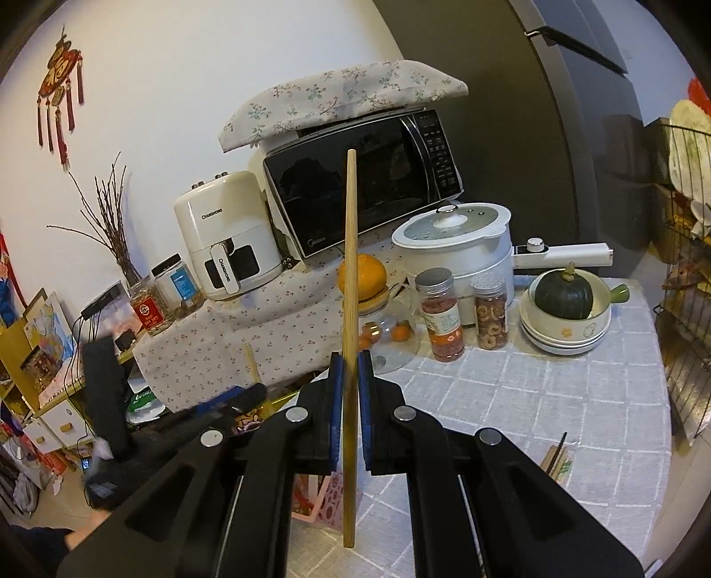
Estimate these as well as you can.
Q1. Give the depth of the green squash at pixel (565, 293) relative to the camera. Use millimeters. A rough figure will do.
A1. about 302 millimetres

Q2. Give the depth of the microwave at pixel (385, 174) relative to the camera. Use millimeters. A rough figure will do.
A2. about 588 millimetres

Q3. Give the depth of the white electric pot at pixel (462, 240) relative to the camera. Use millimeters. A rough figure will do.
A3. about 390 millimetres

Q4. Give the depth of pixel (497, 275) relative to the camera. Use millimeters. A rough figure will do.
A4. about 382 millimetres

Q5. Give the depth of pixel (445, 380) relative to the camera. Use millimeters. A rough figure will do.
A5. about 396 millimetres

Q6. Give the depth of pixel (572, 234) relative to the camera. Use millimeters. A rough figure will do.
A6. about 523 millimetres

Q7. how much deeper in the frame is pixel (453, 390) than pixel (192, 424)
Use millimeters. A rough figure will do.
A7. about 240 millimetres

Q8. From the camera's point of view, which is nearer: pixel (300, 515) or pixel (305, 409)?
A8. pixel (305, 409)

